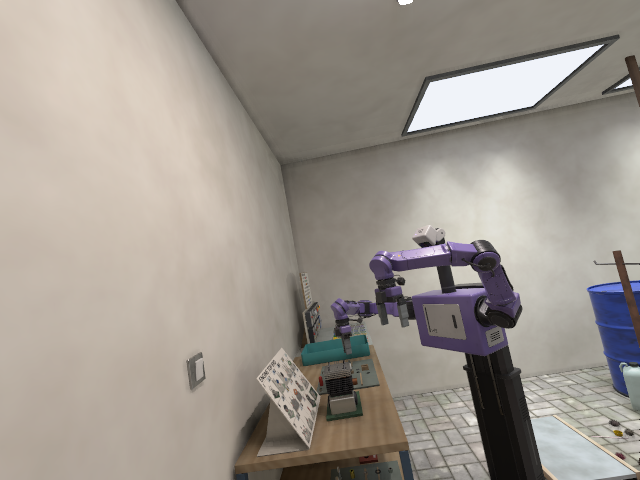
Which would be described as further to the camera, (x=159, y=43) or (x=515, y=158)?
(x=515, y=158)

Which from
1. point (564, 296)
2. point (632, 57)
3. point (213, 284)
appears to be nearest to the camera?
point (213, 284)

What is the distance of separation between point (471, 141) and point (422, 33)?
1.847m

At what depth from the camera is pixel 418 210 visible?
3.292 meters

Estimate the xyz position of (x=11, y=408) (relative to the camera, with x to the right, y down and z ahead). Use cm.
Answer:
(-44.8, 24.5, 43.9)

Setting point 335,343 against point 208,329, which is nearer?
point 208,329

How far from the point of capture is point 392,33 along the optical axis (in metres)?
1.755

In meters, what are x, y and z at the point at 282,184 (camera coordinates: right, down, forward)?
(-0.416, -0.616, 3.354)

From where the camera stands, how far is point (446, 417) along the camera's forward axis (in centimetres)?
259.8

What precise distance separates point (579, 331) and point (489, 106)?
7.961 feet

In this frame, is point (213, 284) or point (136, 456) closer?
point (136, 456)

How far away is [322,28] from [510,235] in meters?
2.761

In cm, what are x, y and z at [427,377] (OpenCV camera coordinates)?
(111.5, 142.6, 313.2)

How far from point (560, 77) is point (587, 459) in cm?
287.4

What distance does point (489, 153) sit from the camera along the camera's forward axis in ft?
10.771

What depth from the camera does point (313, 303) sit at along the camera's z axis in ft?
10.014

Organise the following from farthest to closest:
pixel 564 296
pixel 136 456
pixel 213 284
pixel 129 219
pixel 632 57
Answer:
pixel 564 296
pixel 632 57
pixel 213 284
pixel 129 219
pixel 136 456

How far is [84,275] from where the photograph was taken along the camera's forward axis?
0.603 meters

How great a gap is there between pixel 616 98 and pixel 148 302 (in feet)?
15.309

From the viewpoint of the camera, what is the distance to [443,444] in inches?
88.45

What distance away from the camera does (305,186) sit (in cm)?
342.1

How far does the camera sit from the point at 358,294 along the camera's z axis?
3.265 metres

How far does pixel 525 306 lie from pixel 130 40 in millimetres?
3709
